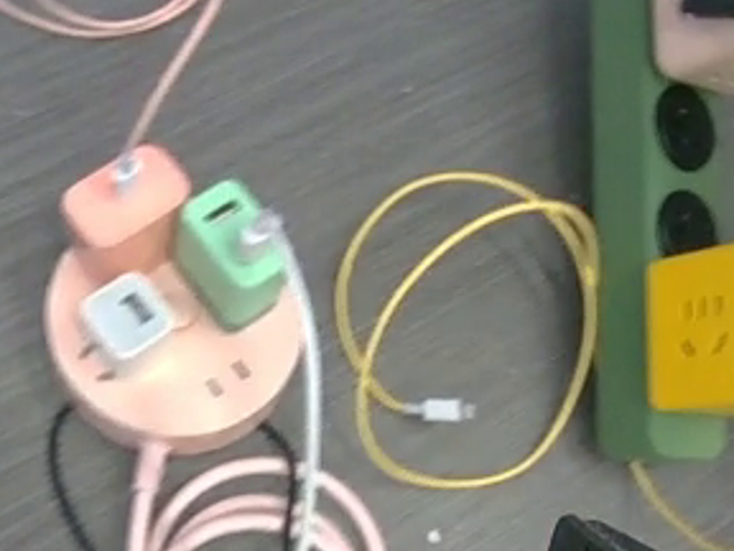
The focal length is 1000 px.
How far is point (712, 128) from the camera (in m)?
0.417
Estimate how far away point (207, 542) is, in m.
0.400
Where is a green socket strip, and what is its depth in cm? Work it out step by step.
Location: (656, 167)
Edges: (595, 166), (717, 164)
Apparent size = √((717 − 595)² + (166 − 164)²) = 122 px
Actual size ≈ 5.0 cm
Depth = focal length × actual size / apparent size = 1000 × 5.0 / 122 = 41.0 cm
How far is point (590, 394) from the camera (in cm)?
43.8
